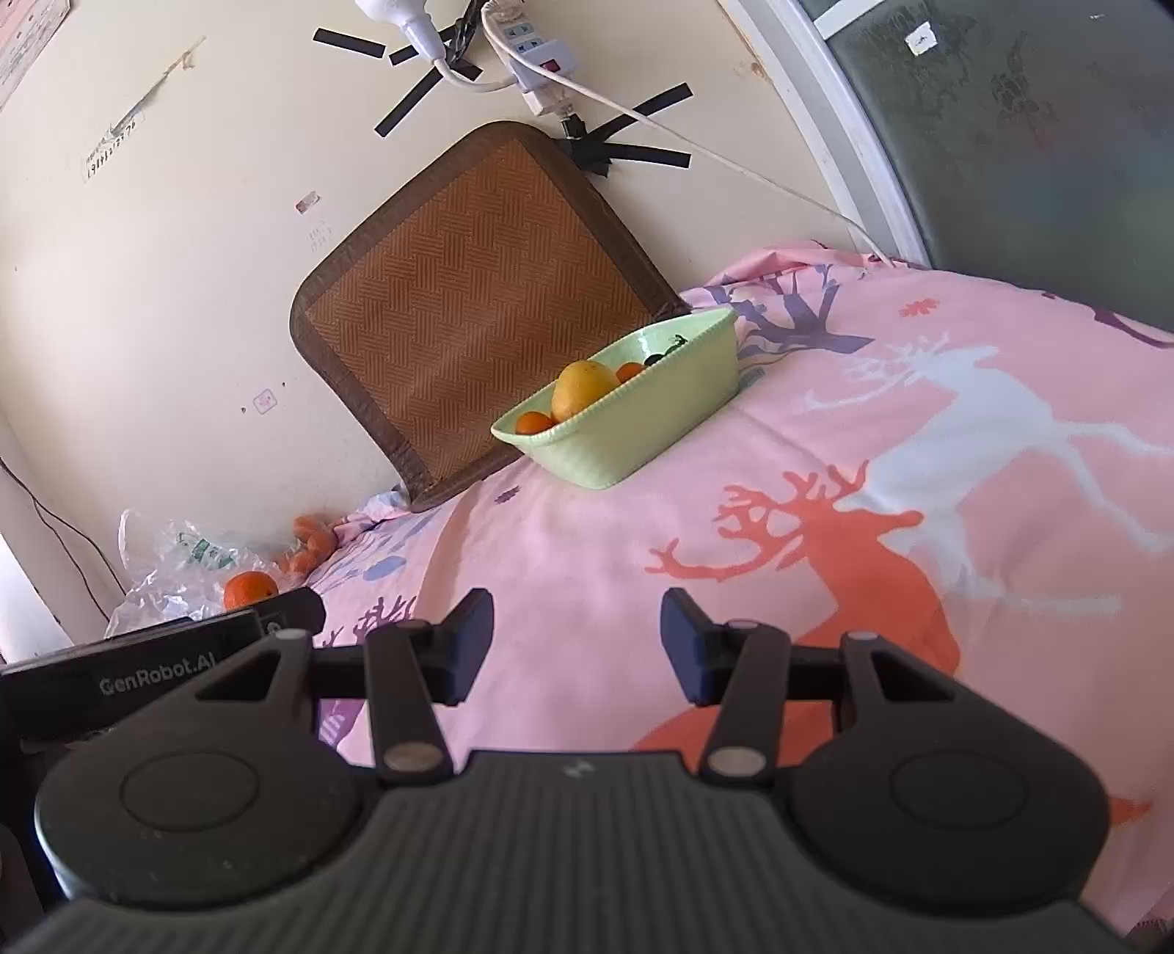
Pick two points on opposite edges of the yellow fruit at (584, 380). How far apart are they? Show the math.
Physical span ≈ 4.8 cm
Edges: (551, 403), (606, 367)
Apparent span = sqrt((606 - 551)^2 + (403 - 367)^2) = 66 px
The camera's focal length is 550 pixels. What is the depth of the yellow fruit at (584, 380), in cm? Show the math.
Depth = focal length * physical span / apparent span = 550 * 4.8 / 66 = 40.0 cm
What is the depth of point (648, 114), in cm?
53.0
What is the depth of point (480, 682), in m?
0.242
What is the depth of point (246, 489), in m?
0.684
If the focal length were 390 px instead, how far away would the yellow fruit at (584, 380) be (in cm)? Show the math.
Depth = focal length * physical span / apparent span = 390 * 4.8 / 66 = 28.4 cm
